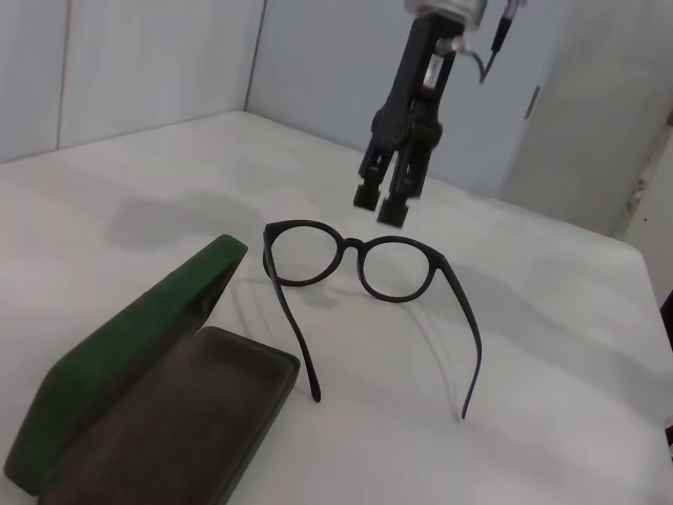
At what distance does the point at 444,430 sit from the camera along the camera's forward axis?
15.19 inches

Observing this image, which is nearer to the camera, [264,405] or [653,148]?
[264,405]

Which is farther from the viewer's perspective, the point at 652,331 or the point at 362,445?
the point at 652,331

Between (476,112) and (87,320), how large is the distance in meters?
0.612

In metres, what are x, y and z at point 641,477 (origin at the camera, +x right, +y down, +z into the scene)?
(0.190, 0.136, 0.394)

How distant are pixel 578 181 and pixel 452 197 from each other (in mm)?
1144

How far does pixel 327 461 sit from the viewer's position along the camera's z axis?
338 millimetres

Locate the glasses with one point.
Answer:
(368,268)

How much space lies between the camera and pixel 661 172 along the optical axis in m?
1.757

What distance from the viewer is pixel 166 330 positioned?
0.985ft

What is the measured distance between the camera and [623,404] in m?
0.465

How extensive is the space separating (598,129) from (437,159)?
1073 mm

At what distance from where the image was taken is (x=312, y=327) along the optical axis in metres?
0.453

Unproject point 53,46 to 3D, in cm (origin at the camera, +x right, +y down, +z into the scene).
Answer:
(-23.9, -18.0, 55.9)

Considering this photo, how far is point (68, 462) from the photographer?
287 mm

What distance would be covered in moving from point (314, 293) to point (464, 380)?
132 mm

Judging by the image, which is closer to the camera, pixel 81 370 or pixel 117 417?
pixel 81 370

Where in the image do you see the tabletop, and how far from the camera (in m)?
(568, 317), 0.581 m

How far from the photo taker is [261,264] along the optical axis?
52.2cm

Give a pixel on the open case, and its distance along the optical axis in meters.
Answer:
(148,404), 0.336 meters
